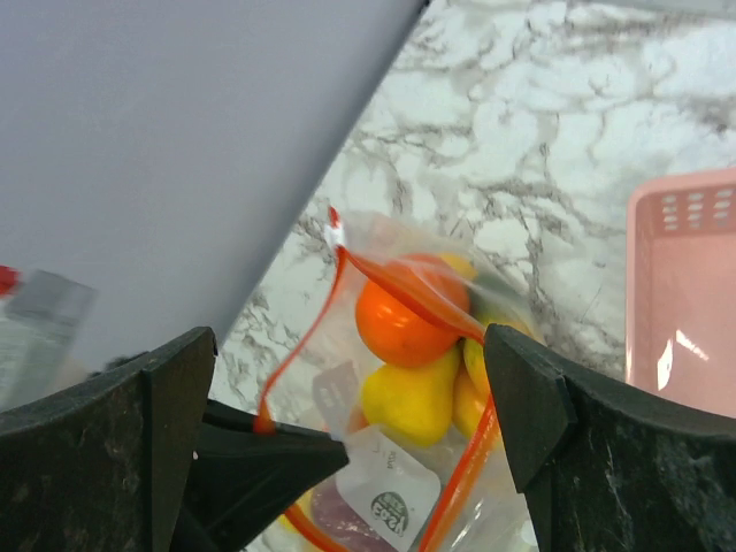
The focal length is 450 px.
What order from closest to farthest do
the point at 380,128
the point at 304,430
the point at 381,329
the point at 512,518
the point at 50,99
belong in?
the point at 304,430 < the point at 381,329 < the point at 512,518 < the point at 50,99 < the point at 380,128

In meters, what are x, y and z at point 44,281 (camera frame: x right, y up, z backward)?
(-0.122, -0.001, -0.168)

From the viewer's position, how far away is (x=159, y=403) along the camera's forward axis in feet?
0.350

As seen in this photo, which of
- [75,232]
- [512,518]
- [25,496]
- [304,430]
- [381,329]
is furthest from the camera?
[75,232]

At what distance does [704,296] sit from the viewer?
33.6 cm

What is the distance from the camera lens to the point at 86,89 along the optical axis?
0.421 meters

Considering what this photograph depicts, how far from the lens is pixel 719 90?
366 mm

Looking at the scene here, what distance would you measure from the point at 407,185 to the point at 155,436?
17.69 inches

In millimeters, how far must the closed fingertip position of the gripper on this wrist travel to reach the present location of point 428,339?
173

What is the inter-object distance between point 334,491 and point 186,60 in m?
0.438

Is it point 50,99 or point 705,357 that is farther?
point 50,99

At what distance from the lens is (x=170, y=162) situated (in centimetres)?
50.4

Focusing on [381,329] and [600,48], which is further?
[600,48]

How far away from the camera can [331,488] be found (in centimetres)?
35.9

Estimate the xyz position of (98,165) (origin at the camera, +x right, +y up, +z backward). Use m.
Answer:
(-0.279, 0.116, -0.459)

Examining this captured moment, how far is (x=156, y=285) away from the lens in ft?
1.867

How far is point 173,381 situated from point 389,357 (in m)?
0.222

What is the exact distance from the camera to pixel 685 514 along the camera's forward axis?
0.060 meters

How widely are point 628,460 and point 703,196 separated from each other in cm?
29.8

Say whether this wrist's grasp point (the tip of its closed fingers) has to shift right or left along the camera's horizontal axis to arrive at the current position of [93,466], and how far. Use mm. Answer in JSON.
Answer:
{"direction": "left", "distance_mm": 43}

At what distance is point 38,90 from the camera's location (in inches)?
15.74

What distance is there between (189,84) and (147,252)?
0.656 feet

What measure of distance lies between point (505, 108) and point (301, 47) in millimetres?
248

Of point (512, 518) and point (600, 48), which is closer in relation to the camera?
point (512, 518)

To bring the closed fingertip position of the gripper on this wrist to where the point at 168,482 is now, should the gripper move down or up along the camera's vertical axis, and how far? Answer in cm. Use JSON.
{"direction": "down", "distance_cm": 3.2}

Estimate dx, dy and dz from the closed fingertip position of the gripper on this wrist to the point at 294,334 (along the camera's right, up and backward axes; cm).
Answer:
(-8.6, -5.1, -41.2)

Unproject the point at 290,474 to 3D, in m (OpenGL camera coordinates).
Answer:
(-0.042, -0.102, -0.235)
